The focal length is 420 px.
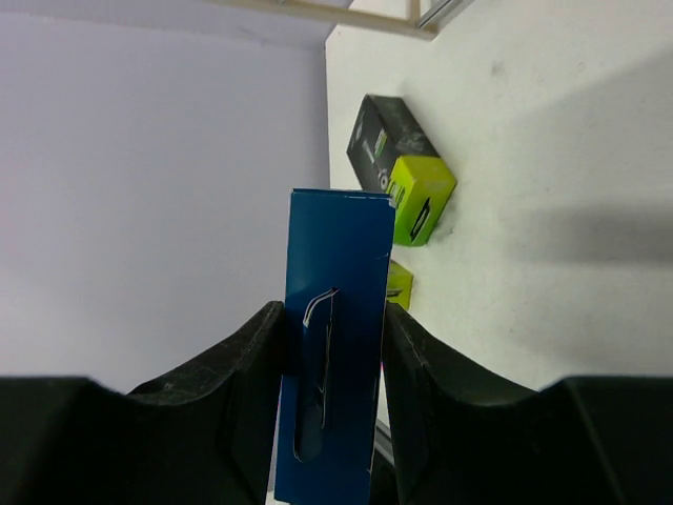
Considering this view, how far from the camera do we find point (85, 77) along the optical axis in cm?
72.6

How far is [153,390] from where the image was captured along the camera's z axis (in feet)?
0.228

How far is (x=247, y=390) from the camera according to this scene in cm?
8.3

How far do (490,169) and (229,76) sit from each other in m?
0.604

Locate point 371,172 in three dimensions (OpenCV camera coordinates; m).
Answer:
(0.048, -0.101, 0.532)

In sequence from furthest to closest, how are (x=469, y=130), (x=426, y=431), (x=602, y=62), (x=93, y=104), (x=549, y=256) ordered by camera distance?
(x=93, y=104), (x=469, y=130), (x=549, y=256), (x=602, y=62), (x=426, y=431)

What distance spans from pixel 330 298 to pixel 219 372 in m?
0.057

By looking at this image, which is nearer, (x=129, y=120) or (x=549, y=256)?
(x=549, y=256)

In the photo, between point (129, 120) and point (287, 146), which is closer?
point (129, 120)

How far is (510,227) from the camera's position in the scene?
1.247 ft

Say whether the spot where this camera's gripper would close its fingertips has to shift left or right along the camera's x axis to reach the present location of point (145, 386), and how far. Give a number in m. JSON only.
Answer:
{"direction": "left", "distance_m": 0.030}

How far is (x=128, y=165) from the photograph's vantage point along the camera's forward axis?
0.750 meters

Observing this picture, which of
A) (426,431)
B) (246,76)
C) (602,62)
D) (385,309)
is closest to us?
(426,431)

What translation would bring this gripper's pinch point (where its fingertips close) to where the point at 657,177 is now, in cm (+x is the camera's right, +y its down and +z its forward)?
(20.8, -6.6, 11.0)

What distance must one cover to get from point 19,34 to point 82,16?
0.105 meters

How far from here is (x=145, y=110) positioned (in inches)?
29.89

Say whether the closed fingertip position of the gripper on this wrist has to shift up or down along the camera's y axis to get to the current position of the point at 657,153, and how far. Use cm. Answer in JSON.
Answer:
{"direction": "up", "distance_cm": 8.1}

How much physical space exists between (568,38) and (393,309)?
0.308m

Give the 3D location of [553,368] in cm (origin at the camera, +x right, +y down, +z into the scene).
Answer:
(18.1, 9.7, 33.8)

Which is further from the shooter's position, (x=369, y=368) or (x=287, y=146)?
(x=287, y=146)

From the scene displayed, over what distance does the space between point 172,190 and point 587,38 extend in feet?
2.241

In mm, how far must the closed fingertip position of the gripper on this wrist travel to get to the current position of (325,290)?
15

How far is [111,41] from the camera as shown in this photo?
2.427ft

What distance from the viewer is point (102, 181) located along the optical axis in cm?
73.5

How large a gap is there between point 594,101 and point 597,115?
0.035ft

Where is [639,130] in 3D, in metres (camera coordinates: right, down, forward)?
(0.201, -0.079, 0.269)

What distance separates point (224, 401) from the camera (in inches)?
2.70
